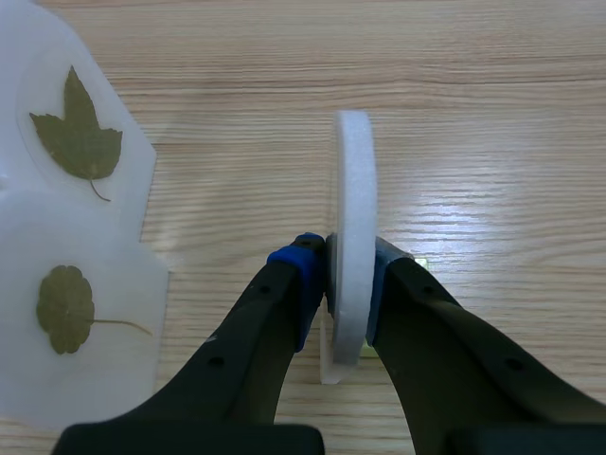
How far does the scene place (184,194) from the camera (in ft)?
0.561

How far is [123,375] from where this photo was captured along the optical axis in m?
0.118

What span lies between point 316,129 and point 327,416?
5.03 inches

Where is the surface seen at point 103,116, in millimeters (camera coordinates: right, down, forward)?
(-75, -44, 136)

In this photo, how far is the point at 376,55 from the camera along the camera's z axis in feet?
0.667

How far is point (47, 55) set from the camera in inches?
4.21

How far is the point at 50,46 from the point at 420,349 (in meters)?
0.138

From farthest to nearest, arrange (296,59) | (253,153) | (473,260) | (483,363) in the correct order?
1. (296,59)
2. (253,153)
3. (473,260)
4. (483,363)

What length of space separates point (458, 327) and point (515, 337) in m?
0.066

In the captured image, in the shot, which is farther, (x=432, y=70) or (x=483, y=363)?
(x=432, y=70)

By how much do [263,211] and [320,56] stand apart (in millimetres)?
100

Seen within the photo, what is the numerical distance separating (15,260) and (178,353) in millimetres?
74

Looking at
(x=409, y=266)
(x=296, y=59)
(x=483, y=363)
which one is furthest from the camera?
(x=296, y=59)

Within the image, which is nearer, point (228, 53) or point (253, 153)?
point (253, 153)

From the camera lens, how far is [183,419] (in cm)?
6.7

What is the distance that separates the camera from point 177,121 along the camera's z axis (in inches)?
7.46

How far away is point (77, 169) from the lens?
12.0cm

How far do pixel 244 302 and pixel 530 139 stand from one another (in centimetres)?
15.7

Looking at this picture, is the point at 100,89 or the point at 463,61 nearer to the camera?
the point at 100,89

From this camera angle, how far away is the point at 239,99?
0.636 ft

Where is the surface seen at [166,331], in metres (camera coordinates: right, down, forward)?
(-0.055, 0.038, 0.146)

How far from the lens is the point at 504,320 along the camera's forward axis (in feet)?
0.465

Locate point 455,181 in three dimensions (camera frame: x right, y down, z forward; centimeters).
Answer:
(6.8, -2.4, 16.8)
